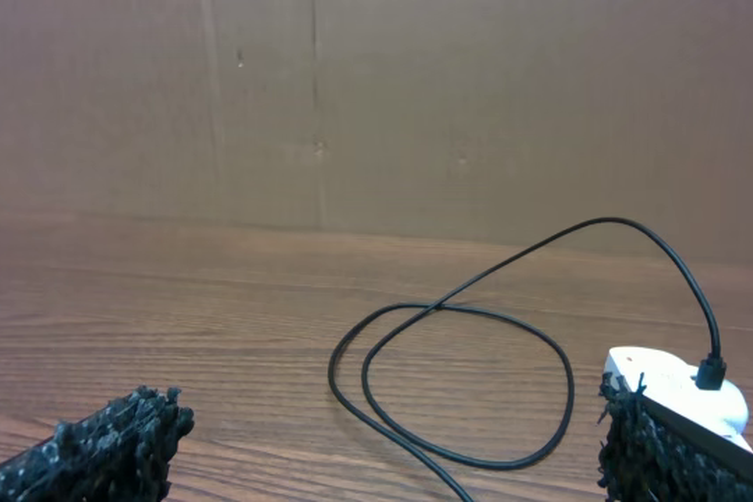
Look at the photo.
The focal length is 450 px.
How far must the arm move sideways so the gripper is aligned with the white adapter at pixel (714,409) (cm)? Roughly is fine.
19 right
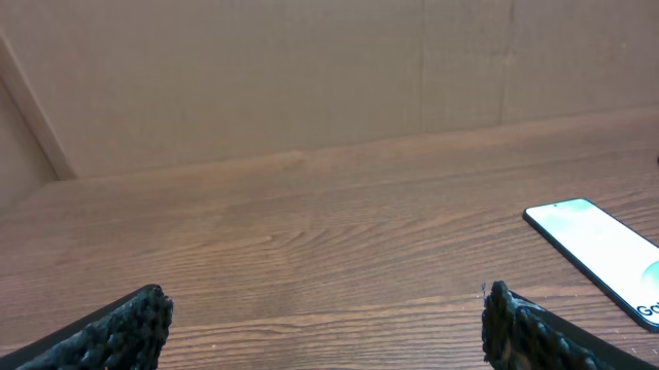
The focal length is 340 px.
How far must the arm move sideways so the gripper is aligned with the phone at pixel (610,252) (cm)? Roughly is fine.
26 right
